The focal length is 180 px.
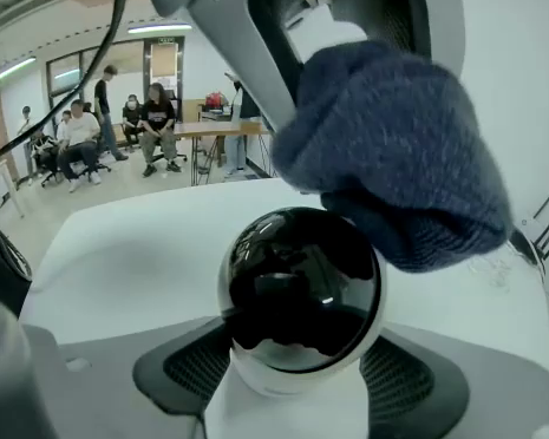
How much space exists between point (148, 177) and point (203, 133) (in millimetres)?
1931

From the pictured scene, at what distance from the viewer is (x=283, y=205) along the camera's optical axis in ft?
0.976

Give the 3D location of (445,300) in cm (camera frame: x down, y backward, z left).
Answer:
(9.8, -14.8, -20.9)

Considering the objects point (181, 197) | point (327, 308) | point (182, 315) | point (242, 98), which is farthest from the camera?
point (242, 98)

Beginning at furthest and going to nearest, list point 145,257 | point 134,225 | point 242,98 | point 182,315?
point 242,98, point 134,225, point 145,257, point 182,315

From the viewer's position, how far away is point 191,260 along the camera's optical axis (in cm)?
19.1

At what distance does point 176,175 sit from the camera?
2.547 meters

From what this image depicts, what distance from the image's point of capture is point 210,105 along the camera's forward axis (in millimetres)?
2981

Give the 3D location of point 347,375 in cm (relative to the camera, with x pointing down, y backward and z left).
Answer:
(11.7, -9.8, -5.2)

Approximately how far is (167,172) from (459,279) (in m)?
3.235

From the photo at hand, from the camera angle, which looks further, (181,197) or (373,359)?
(181,197)

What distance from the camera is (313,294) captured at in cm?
5.9

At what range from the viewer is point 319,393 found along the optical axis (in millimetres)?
89

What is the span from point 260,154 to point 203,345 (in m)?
2.334

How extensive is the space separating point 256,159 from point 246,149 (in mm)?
256

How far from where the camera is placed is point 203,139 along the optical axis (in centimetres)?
267.7

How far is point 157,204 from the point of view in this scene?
0.282 m

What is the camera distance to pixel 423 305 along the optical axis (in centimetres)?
14.6

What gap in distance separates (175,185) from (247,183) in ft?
7.780

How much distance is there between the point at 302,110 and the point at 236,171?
100.59 inches

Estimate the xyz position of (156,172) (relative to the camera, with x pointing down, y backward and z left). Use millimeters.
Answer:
(-752, -2606, 1881)

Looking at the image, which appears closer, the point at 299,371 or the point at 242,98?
the point at 299,371
